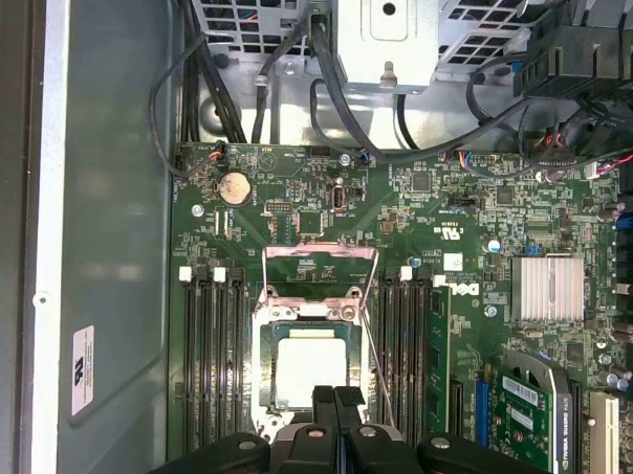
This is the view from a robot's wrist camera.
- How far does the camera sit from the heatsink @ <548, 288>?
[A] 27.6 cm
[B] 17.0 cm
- [A]
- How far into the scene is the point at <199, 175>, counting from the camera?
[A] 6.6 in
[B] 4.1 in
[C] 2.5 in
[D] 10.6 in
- [D]
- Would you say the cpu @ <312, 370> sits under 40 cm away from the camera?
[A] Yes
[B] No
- [A]
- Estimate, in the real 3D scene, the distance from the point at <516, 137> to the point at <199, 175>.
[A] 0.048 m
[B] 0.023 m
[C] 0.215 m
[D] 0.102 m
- [C]
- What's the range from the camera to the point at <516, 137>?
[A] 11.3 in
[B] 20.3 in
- [A]
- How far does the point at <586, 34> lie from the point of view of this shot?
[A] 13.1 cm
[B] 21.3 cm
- [B]
